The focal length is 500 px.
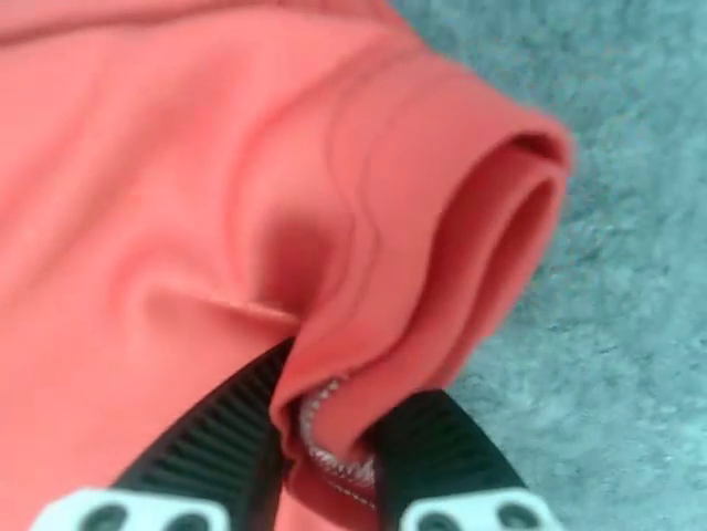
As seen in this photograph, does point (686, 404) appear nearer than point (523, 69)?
No

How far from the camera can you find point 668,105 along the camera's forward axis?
9.6 cm

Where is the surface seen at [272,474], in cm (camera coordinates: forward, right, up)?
(9.4, -1.7, -3.9)

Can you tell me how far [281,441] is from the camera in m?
0.10

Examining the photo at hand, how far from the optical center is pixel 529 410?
0.13m

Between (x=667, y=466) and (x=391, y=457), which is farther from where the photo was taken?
(x=667, y=466)

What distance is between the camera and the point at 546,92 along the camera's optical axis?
0.10 m

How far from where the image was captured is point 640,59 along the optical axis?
92 mm

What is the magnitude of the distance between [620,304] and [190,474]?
0.10 metres

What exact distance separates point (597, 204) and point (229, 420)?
87mm

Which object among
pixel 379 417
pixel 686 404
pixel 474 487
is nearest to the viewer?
pixel 474 487

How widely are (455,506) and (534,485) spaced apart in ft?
0.27

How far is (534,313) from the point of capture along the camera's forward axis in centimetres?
11.9

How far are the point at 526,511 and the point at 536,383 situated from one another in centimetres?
5.6

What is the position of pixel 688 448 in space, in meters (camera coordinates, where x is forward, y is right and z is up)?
(0.136, 0.089, -0.050)

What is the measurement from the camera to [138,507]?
7.3 cm

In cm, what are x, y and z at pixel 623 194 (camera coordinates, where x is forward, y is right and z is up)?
(10.4, 5.4, 1.5)

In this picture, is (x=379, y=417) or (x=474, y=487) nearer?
(x=474, y=487)

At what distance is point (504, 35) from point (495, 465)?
0.252ft

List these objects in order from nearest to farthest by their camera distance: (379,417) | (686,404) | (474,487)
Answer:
(474,487), (379,417), (686,404)

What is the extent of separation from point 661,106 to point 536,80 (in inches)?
0.98

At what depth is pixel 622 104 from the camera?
96 millimetres

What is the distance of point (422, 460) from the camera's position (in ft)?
0.29
